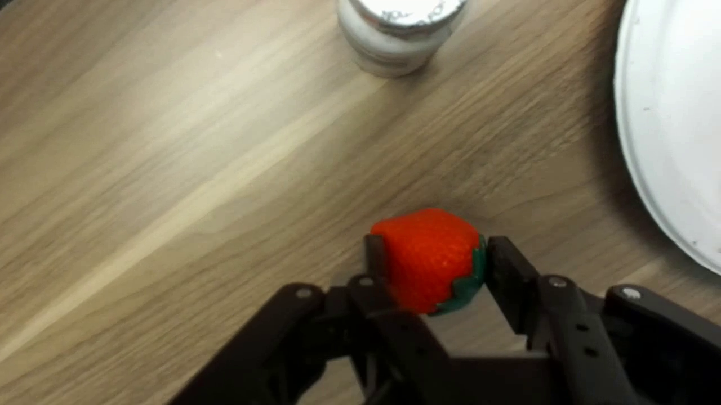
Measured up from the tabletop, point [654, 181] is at 2.0 cm.
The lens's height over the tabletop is 20.3 cm.
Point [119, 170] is 0.0 cm above the tabletop.
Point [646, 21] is 1.7 cm above the tabletop.
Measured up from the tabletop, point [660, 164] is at 1.9 cm.
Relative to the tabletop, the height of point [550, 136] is 0.0 cm.
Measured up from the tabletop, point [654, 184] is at 2.0 cm.
